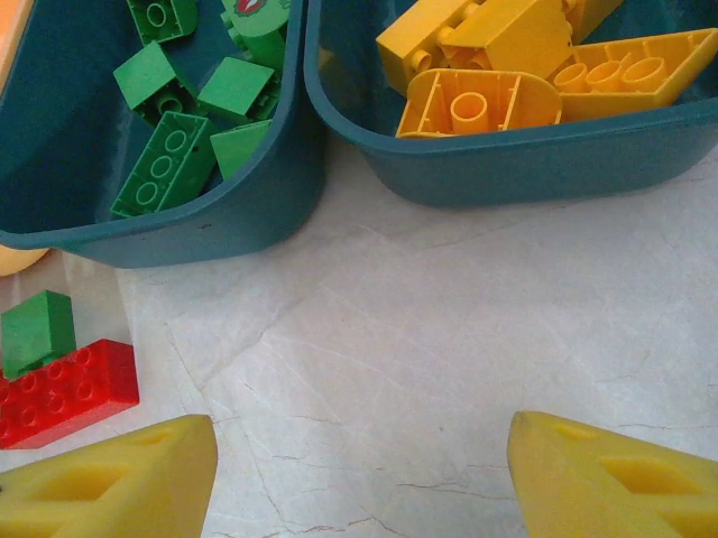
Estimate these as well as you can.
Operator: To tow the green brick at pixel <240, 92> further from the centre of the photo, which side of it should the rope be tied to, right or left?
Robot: Left.
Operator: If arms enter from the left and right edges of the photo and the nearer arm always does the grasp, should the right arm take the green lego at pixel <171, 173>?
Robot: No.
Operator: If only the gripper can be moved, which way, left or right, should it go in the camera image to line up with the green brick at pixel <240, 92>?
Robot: Left.
